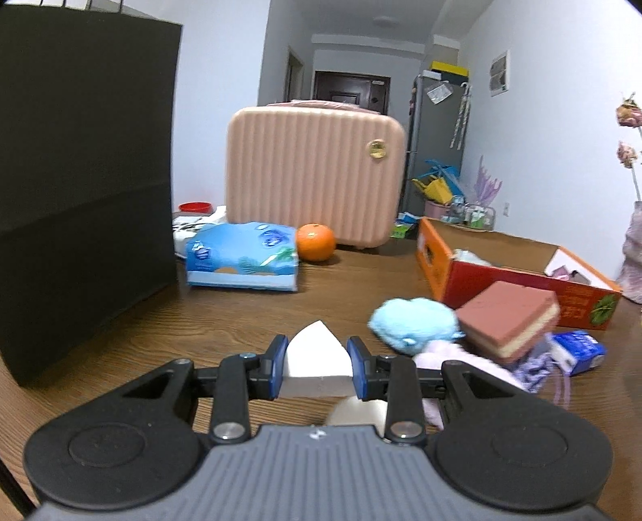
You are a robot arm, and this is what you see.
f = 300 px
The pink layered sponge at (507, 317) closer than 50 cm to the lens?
yes
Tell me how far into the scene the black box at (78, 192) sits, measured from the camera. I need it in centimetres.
19.8 cm
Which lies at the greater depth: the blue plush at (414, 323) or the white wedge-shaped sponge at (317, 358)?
the blue plush
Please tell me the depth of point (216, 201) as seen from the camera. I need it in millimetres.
2794 mm
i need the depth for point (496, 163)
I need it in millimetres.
1900 mm
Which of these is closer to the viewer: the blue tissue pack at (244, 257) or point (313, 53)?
the blue tissue pack at (244, 257)
